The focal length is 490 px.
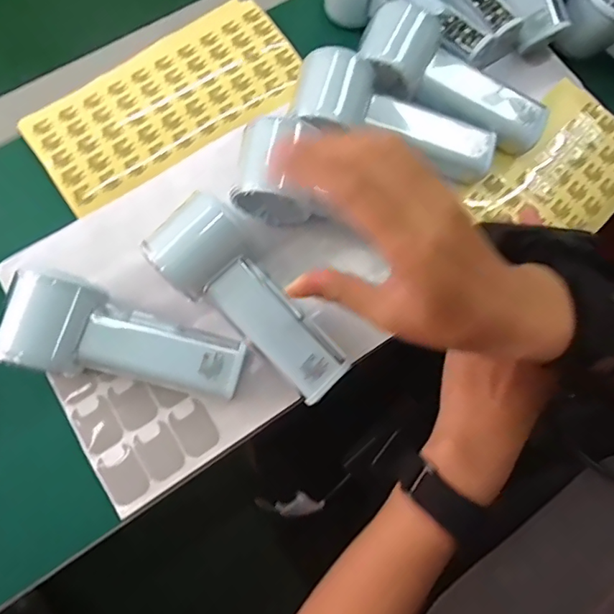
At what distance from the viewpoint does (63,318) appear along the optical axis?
11.79 inches

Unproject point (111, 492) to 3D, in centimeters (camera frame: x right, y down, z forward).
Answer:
(-12.8, 11.9, 33.2)

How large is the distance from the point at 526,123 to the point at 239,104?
0.738ft

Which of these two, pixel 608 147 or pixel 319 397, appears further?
pixel 608 147

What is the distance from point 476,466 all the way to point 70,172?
35.3cm

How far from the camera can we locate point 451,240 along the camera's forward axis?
0.757 ft

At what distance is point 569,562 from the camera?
269 mm

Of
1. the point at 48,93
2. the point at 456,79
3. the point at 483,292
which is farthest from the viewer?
the point at 48,93

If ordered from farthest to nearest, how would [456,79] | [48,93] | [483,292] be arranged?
1. [48,93]
2. [456,79]
3. [483,292]

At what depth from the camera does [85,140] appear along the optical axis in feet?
1.22

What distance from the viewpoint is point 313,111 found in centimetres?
33.3

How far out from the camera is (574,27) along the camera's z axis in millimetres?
404

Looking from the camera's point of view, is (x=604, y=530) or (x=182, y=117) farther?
(x=182, y=117)

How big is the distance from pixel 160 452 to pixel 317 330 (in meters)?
0.13

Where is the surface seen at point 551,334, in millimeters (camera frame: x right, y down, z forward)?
(125, 13, 260)

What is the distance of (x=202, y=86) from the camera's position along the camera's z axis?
38.8 cm

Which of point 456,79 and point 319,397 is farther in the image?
point 456,79

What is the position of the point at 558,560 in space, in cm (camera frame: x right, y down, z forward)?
(12.9, 13.0, 27.5)

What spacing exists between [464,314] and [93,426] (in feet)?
0.82

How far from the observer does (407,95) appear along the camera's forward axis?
1.168 ft

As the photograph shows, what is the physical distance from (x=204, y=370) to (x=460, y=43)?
312mm

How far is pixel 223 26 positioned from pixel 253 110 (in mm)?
83

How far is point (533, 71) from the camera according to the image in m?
0.41
